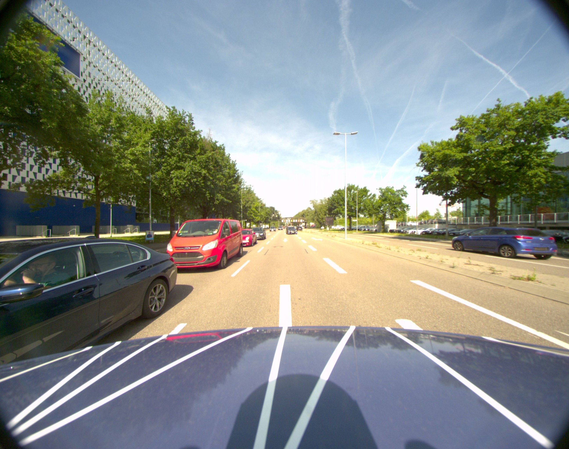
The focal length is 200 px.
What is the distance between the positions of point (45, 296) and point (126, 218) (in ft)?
137

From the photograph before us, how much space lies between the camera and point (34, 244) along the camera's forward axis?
1508 cm

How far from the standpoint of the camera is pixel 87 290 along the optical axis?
2.42 metres

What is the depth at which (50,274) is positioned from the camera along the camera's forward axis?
2.30 m

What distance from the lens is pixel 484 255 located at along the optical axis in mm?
10956

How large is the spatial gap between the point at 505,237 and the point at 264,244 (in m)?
15.1

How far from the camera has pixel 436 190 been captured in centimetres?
2083

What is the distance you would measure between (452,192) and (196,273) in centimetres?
2476

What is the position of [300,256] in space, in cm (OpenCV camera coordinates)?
(79, 160, 1071)

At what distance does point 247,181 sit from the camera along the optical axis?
180 ft

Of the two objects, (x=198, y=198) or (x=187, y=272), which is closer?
(x=187, y=272)

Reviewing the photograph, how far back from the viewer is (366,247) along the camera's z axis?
1252 centimetres

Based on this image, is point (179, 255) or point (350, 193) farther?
point (350, 193)

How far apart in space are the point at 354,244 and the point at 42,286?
14644 millimetres

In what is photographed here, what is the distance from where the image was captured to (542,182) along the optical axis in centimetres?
1357

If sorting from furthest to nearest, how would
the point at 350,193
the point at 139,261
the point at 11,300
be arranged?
the point at 350,193, the point at 139,261, the point at 11,300

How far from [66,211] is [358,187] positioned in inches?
2368

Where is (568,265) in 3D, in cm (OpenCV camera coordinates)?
(1161, 158, 820)

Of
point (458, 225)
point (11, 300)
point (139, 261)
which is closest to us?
point (11, 300)

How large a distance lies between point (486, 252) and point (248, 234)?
14981mm

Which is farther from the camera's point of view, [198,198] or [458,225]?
[458,225]

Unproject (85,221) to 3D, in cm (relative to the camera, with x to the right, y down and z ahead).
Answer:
(-2800, -70, 2799)

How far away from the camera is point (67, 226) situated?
25639 millimetres
